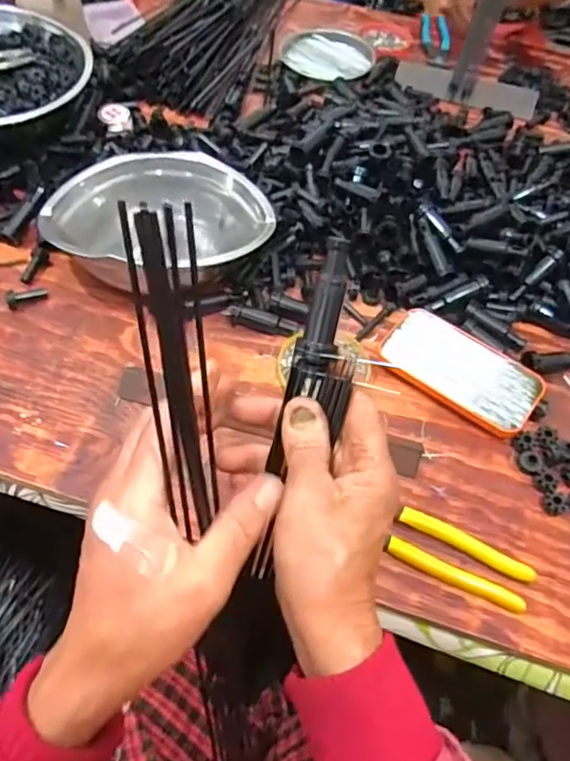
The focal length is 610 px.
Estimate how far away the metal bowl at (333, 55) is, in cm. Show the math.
Opposite edges: (282, 46), (374, 64)
Physical size ≈ 13.6 cm
Size in pixels = √((374 − 282)² + (64 − 46)²) = 94 px
Depth = focal length × physical size ÷ size in pixels = 610 × 13.6 ÷ 94 = 88.3 cm
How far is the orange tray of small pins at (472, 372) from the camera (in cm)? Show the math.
Opposite edges: (392, 330), (531, 414)
Physical size ≈ 15.2 cm
Size in pixels = √((531 − 392)² + (414 − 330)²) = 162 px
Depth = focal length × physical size ÷ size in pixels = 610 × 15.2 ÷ 162 = 57.2 cm
